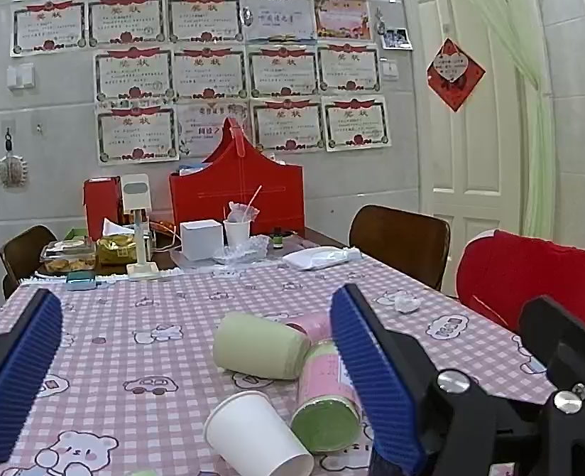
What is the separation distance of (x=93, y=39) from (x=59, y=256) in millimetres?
783

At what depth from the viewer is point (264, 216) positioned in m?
1.336

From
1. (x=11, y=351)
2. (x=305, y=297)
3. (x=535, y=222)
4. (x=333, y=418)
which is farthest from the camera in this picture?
(x=535, y=222)

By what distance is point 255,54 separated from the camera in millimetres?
1447

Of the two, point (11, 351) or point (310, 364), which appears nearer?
point (11, 351)

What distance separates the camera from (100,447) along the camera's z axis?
14.93 inches

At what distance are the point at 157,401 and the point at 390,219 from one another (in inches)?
35.15

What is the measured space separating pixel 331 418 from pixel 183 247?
2.691 ft

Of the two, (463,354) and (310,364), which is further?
(463,354)

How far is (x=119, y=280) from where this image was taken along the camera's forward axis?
0.914 metres

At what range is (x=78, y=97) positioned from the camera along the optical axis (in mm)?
1277

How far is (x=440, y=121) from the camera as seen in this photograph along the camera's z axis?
96.60 inches

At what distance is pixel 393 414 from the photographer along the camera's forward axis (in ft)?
0.282

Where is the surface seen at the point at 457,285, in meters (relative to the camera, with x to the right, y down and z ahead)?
(0.378, 0.114, 0.946)

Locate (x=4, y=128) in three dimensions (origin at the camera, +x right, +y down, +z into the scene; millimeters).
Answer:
(-959, -355, 1208)

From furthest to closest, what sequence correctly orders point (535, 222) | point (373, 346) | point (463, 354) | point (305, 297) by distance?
point (535, 222) > point (305, 297) > point (463, 354) > point (373, 346)

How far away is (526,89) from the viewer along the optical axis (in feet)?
6.649

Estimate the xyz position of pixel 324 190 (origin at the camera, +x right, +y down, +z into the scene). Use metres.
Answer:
(0.119, -0.172, 1.624)

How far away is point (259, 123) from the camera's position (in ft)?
4.914

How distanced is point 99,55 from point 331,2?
893mm

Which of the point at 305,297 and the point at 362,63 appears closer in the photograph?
the point at 305,297

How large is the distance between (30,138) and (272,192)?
0.835 meters

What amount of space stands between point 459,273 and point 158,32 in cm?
119.7
